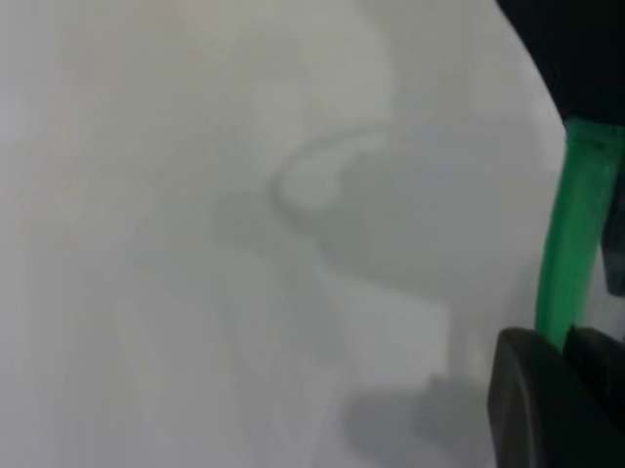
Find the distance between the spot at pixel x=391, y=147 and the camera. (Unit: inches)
Around 11.8 in.
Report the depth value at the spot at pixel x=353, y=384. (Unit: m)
Estimated at 0.274 m.
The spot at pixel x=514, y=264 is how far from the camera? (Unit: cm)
About 27.6 cm.
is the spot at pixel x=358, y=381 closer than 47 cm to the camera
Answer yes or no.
Yes.
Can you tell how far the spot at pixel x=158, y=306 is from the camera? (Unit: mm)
I'd estimate 298 mm.
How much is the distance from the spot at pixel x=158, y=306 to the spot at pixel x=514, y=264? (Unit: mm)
Straight line: 172 mm.
